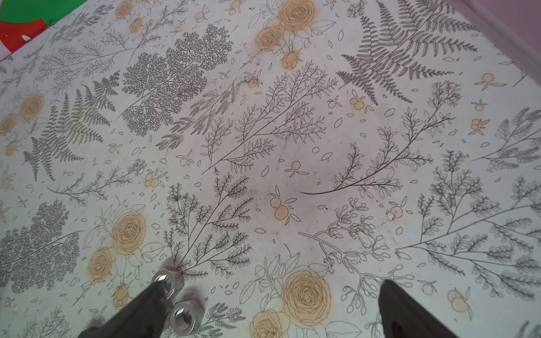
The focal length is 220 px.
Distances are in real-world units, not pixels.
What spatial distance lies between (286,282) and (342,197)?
3.23 inches

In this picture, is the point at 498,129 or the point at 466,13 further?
the point at 466,13

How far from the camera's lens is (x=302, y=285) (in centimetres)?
18.0

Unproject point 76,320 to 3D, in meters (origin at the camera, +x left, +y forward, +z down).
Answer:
(0.190, 0.215, 0.139)

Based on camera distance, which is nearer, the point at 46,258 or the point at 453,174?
the point at 453,174

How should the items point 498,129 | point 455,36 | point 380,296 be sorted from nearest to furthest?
point 380,296
point 498,129
point 455,36

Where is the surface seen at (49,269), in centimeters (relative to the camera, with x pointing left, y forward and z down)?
(23.6, 23.5, 10.1)

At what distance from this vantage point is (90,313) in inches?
8.42

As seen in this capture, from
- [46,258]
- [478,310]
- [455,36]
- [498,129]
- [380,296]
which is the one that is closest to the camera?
[380,296]

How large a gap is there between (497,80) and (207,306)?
0.310 metres

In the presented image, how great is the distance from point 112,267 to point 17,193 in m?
0.171

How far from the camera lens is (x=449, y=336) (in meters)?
0.064

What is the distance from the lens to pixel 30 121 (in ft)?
0.972

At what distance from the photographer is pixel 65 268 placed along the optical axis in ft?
0.760

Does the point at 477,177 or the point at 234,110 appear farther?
the point at 234,110

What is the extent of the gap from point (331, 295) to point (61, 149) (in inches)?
13.48

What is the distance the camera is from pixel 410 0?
0.221 metres

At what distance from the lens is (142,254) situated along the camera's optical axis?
0.711 ft

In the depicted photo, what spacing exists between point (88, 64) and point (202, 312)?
32.9cm

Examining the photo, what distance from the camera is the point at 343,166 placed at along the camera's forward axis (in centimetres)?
19.6

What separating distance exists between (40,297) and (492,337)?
1.316ft

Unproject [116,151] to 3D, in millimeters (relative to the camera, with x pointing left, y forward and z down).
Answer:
(177, 254, -19)

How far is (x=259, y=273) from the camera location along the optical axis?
0.189 metres
